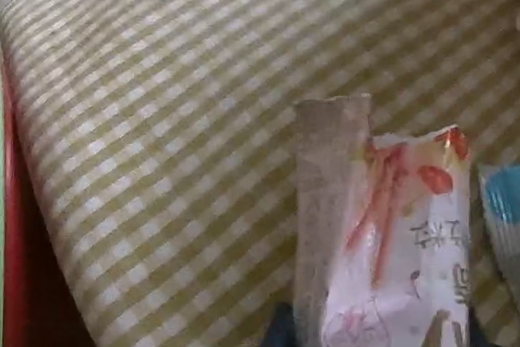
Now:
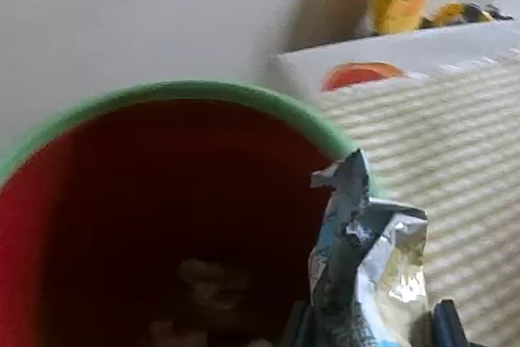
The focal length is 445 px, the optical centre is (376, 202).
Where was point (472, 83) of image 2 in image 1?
out of view
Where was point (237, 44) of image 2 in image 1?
out of view
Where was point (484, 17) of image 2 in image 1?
out of view
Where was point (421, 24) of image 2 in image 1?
out of view
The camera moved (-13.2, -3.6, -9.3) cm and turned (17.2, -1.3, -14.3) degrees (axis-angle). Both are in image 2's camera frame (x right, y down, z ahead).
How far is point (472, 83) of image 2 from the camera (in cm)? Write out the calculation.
In image 1: out of view, so can't triangulate
Depth by eye ~ 33.4 cm
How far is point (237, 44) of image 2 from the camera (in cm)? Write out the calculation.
In image 1: out of view, so can't triangulate
Depth by eye ~ 55.9 cm
